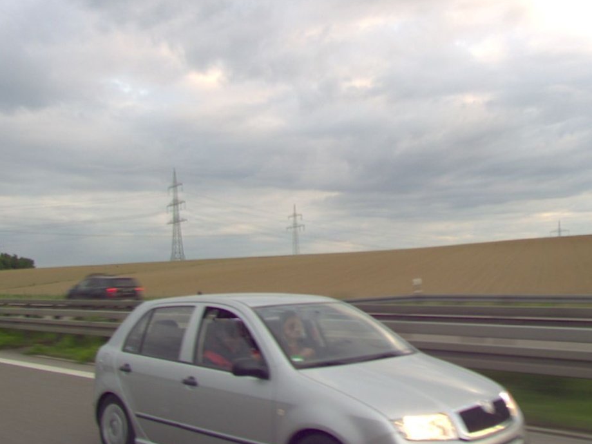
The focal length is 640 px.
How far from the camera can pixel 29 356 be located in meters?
14.8

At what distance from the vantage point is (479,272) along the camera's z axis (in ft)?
248

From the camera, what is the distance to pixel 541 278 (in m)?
63.5

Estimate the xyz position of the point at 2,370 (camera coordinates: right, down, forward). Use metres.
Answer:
(-5.46, 2.74, 12.41)

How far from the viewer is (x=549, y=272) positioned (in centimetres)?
6931

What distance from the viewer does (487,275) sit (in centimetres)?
7245

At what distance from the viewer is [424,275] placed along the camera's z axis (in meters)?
78.5

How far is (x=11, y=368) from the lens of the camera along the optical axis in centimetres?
1252

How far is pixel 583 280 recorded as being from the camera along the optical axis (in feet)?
193

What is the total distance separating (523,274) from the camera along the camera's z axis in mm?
69317
